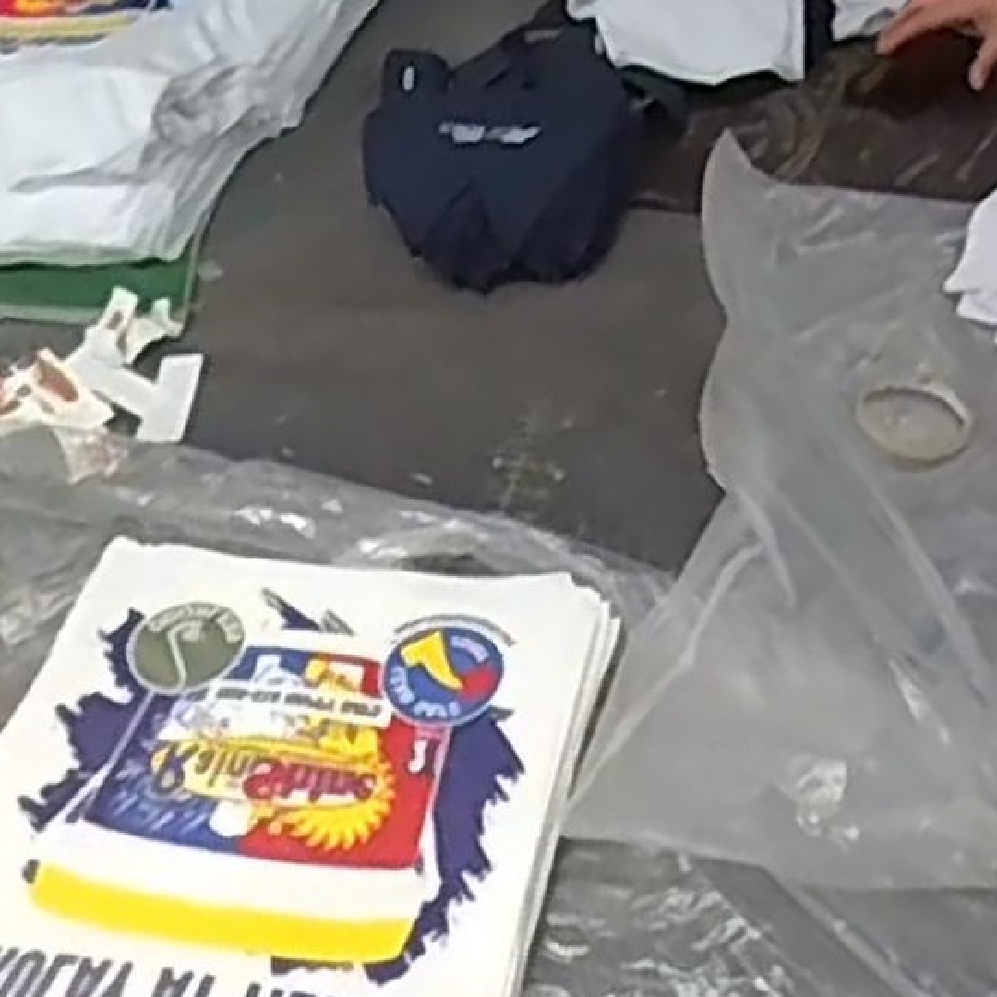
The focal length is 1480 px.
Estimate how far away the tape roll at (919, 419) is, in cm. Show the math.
Opposite edges: (856, 422), (971, 422)
Real span: about 8.4 cm
Span in pixels = 971 - 856 = 115 px
Depth = focal length * real span / span in pixels = 1480 * 8.4 / 115 = 108.1 cm
